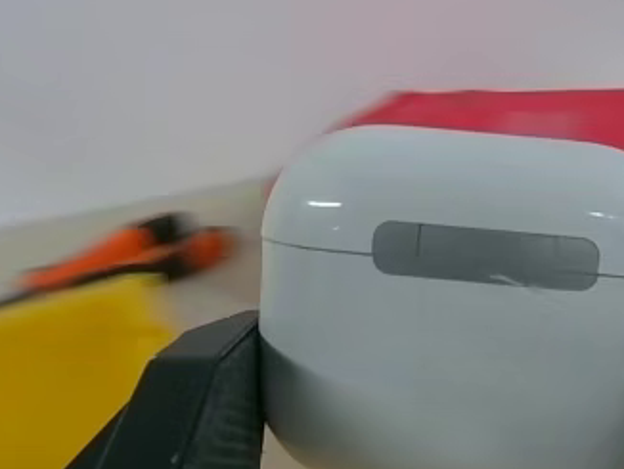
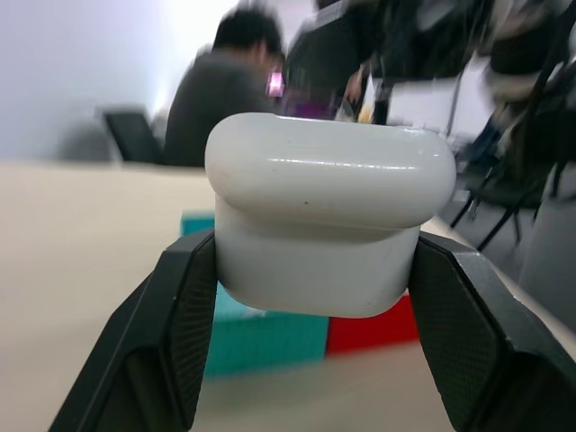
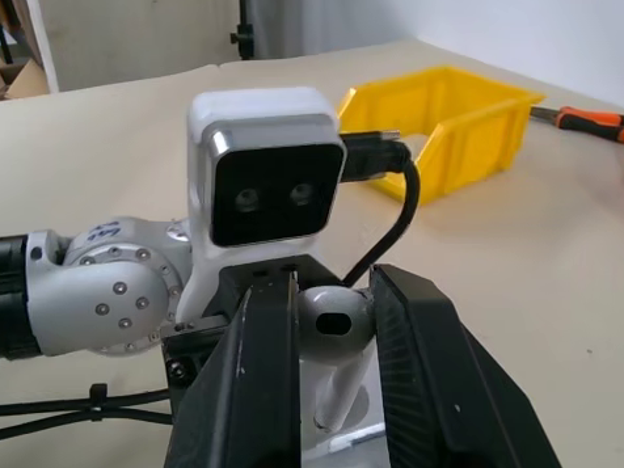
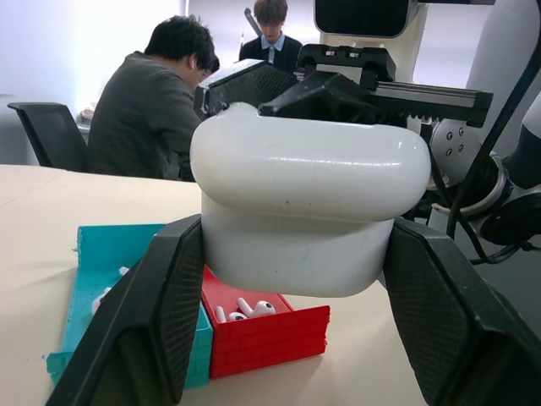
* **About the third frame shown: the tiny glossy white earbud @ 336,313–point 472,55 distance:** 0.845 m
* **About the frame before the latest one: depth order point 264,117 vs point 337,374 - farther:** point 264,117
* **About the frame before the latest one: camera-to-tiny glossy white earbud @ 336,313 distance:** 0.098 m
